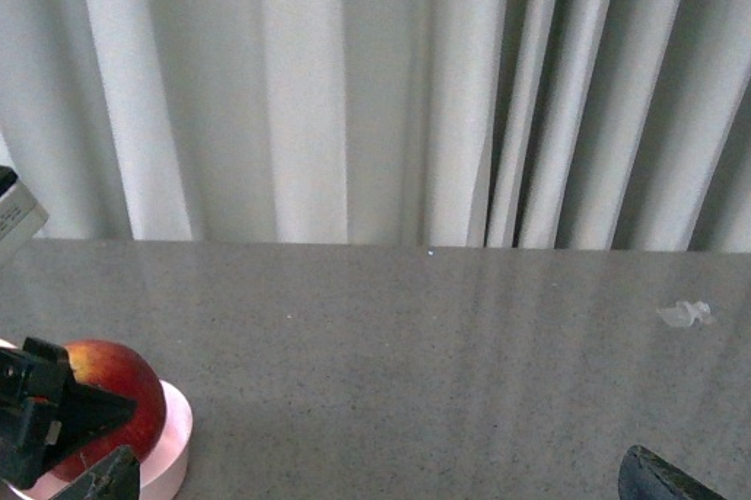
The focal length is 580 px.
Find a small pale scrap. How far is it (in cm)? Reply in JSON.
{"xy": [684, 315], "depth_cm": 57.8}
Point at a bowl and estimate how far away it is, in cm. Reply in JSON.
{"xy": [166, 464], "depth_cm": 36.6}
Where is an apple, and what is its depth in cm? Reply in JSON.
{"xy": [115, 388], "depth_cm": 34.0}
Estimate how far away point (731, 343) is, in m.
0.538
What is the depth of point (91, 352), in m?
0.346
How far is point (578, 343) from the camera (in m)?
0.539
